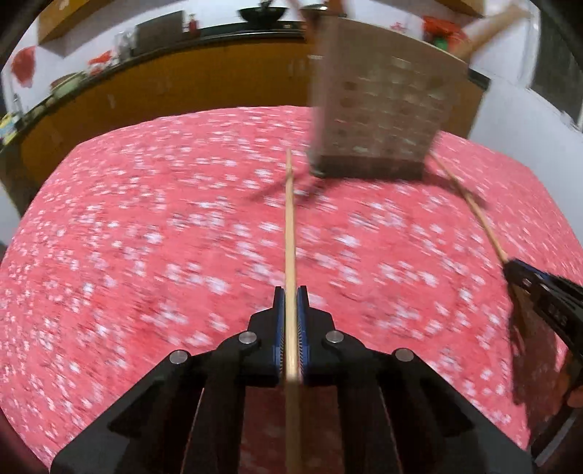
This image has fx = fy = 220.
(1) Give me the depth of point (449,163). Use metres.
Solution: 0.253 m
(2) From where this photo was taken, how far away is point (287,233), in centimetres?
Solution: 15.5 cm
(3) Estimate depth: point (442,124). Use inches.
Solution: 6.3 in
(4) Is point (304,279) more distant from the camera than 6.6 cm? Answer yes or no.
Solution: yes
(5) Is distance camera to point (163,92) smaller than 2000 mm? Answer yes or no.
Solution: yes
